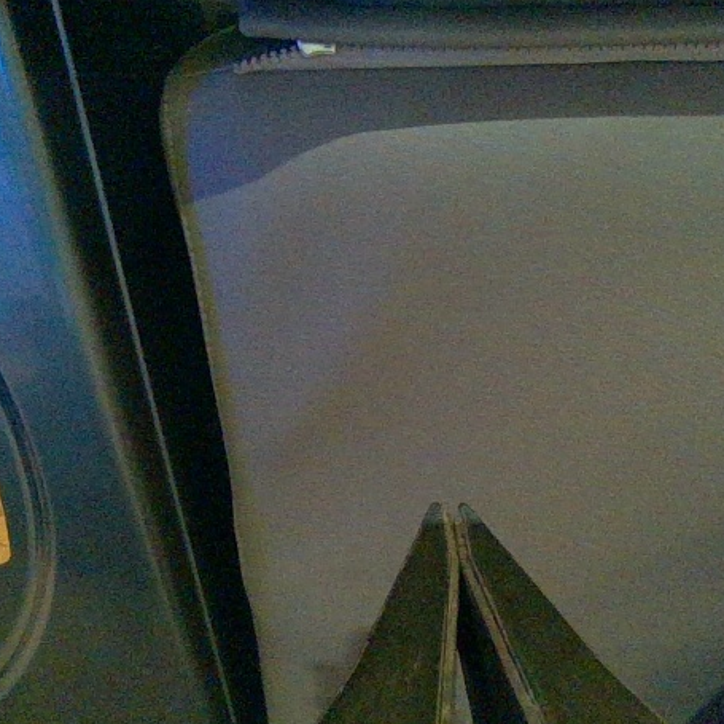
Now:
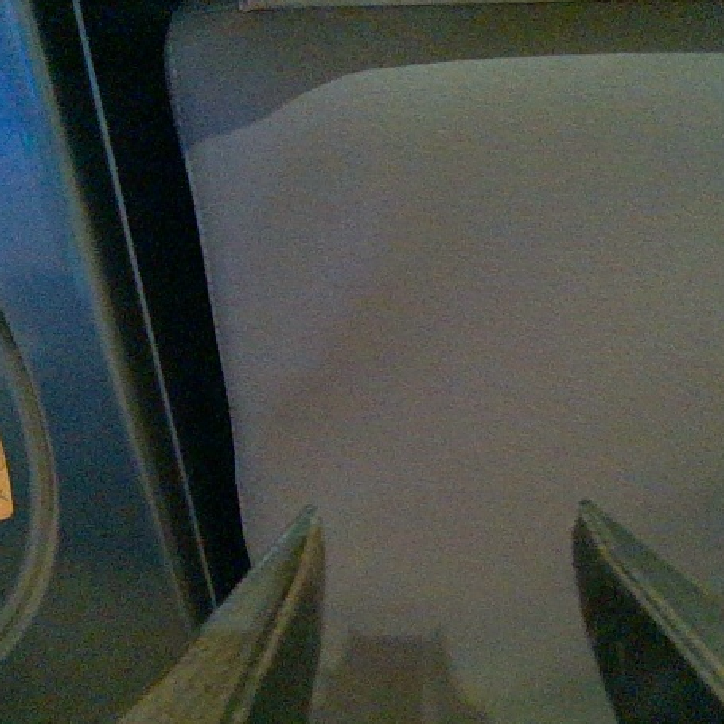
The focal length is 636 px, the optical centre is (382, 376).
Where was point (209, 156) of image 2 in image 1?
[204, 214]
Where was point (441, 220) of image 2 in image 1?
[438, 275]
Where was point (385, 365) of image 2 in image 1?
[383, 412]
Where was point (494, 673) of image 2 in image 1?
hidden
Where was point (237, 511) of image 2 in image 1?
[236, 546]
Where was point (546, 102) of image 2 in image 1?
[543, 162]
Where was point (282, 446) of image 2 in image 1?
[280, 489]
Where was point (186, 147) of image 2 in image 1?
[182, 204]
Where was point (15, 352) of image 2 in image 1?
[12, 405]
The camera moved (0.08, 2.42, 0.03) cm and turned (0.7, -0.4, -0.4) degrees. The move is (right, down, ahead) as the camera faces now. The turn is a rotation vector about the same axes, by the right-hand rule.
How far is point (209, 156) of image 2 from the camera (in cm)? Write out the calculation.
In image 1: (204, 214)
Lens distortion: small
Without the rotation = (204, 214) rotated by (-0.7, 0.4, 0.4) degrees = (210, 221)
Parallax in y = 221 − 156 = 65 px
Pixels from centre = 221 − 376 = -155 px
Depth = (focal length × move down − pixels from centre × move ahead) ÷ parallax = (636 × 2.42 − (-155) × 0.03) ÷ 65 = (1539.12 − (-4.65)) ÷ 65 = 1543.77 ÷ 65 = 23.8 cm
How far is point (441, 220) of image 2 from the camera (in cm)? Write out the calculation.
In image 1: (438, 275)
Lens distortion: small
Without the rotation = (438, 275) rotated by (-0.7, 0.4, 0.4) degrees = (443, 283)
Parallax in y = 283 − 220 = 63 px
Pixels from centre = 283 − 376 = -93 px
Depth = (focal length × move down − pixels from centre × move ahead) ÷ parallax = (636 × 2.42 − (-93) × 0.03) ÷ 63 = (1539.12 − (-2.79)) ÷ 63 = 1541.91 ÷ 63 = 24.5 cm
